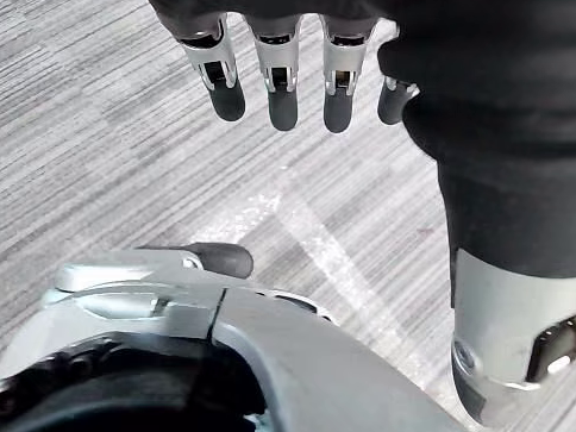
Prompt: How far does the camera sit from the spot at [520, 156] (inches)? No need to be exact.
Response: Relative to the camera, the spot at [520, 156] sits at a depth of 2 inches.

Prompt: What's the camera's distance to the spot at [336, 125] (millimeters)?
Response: The spot at [336, 125] lies at roughly 201 millimeters from the camera.

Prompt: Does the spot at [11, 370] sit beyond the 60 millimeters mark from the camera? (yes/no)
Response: Yes.

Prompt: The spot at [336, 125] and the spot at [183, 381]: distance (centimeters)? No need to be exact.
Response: In the real scene, the spot at [336, 125] and the spot at [183, 381] are separated by 15 centimeters, point to point.

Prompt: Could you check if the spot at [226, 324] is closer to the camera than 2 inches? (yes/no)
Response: No.

